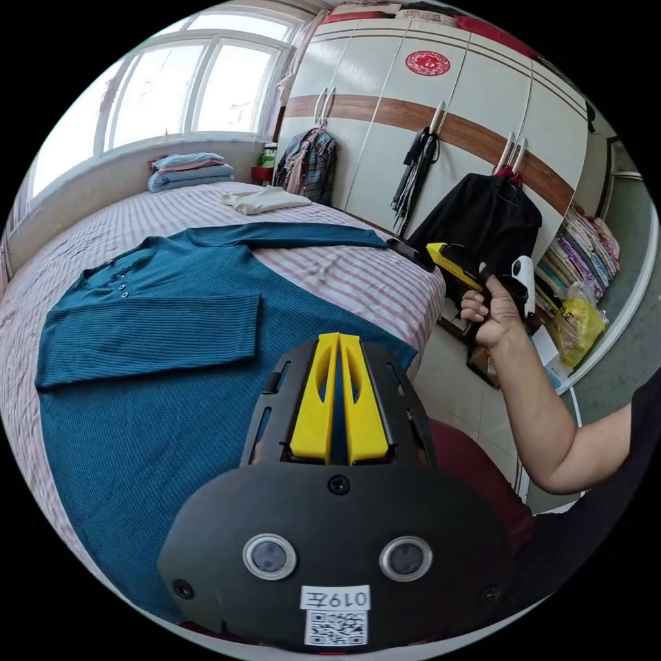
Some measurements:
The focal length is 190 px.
Work out how far the spot at pixel (341,321) is from the camera's viewpoint.
~0.388 meters
Tell me how far into the scene the spot at pixel (300,162) sits, measured from the camera.
~1.477 meters
Need the farther of the spot at pixel (199,257) and the spot at pixel (253,395) from the camera.
The spot at pixel (199,257)
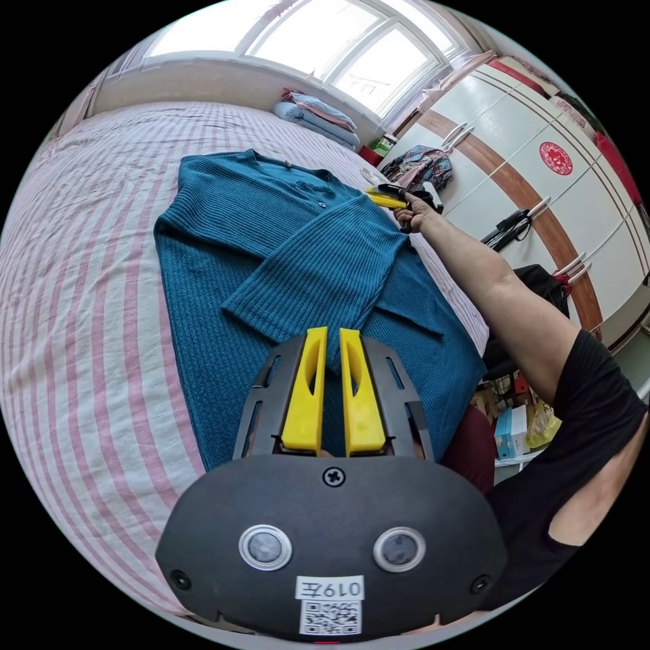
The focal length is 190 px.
Work out how far the spot at pixel (217,275) is from the camera's viewpoint.
~0.214 meters
Tell me how far into the scene the spot at pixel (190,395) sits, measured from the camera.
~0.138 meters
Need the farther of the spot at pixel (489,242) and the spot at pixel (481,428) from the camera.
The spot at pixel (489,242)
